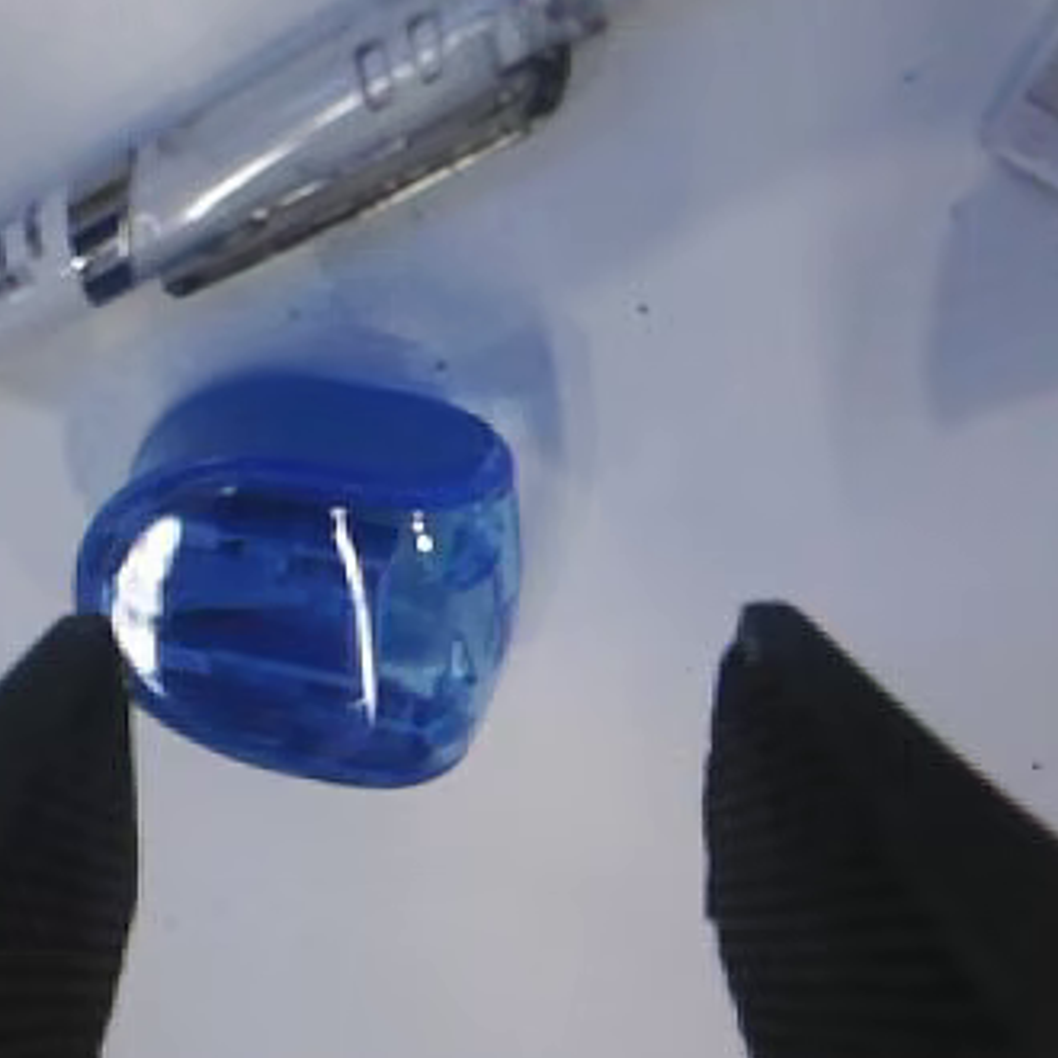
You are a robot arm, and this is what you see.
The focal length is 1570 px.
Quick check: width of the blue pencil sharpener?
=> Roughly 4.0 centimetres.
Can you tell how far the pen is from the camera?
=> Roughly 12.7 centimetres.
Range to the blue pencil sharpener?
=> Roughly 14.3 centimetres.
